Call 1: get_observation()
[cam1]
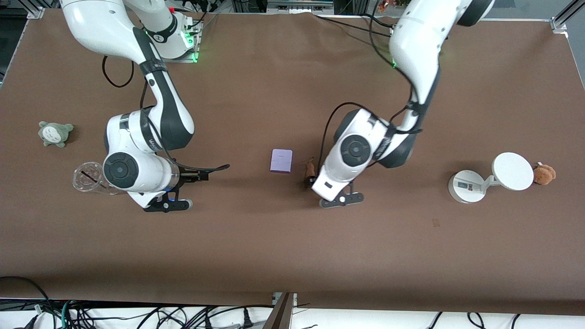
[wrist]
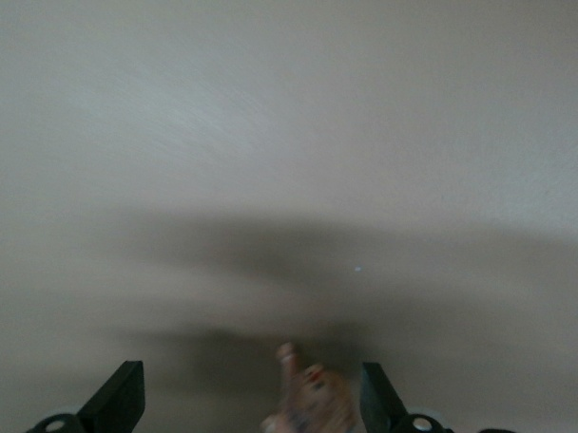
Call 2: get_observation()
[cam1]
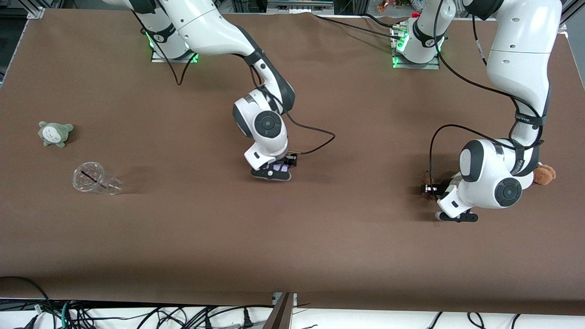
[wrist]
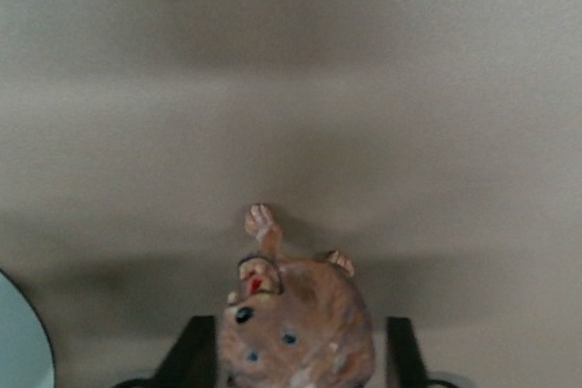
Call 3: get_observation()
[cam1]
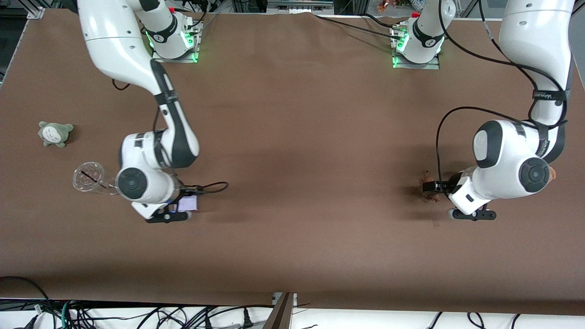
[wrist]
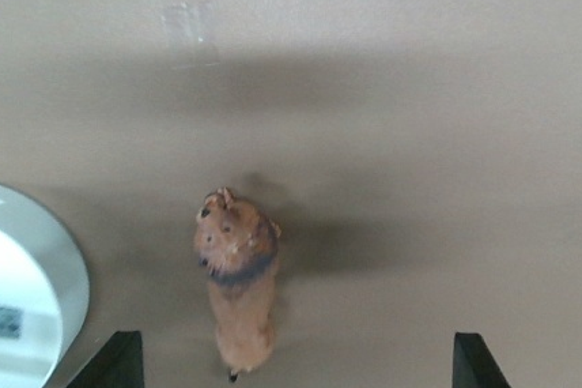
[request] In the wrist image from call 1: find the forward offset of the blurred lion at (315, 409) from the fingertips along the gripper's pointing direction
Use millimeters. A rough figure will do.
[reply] 12mm
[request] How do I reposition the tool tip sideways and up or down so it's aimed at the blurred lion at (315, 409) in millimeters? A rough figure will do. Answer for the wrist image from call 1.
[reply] 29mm to the right, 26mm down
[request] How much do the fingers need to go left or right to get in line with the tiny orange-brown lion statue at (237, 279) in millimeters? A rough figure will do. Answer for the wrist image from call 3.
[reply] 28mm to the left
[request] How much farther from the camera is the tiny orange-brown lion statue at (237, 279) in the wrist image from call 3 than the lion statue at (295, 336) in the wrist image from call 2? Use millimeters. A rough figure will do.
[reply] 112mm
